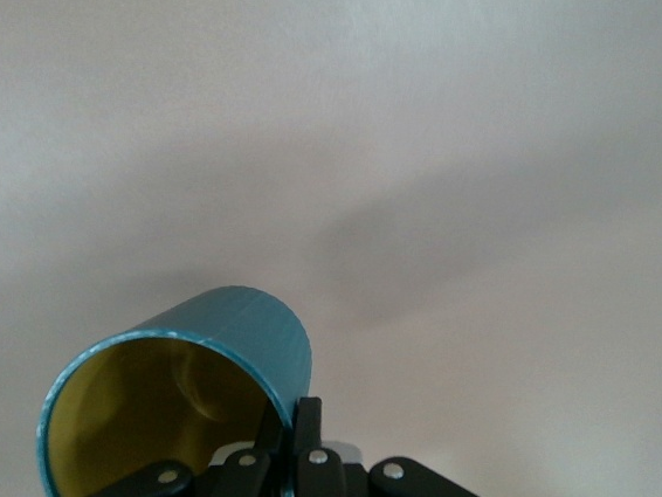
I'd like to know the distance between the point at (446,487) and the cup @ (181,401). They're about 14.2 cm apart.
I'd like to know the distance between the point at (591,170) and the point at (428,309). They're about 15.2 cm apart.
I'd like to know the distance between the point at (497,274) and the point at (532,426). They're about 15.5 cm apart.
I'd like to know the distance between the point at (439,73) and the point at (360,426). They're about 28.4 cm apart.
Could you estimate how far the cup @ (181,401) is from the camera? Close to 20.6 cm.
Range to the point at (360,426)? It's roughly 38.4 cm from the lens.
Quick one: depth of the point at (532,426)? Roughly 39.5 cm.
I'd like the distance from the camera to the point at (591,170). Maybe 32.1 cm.
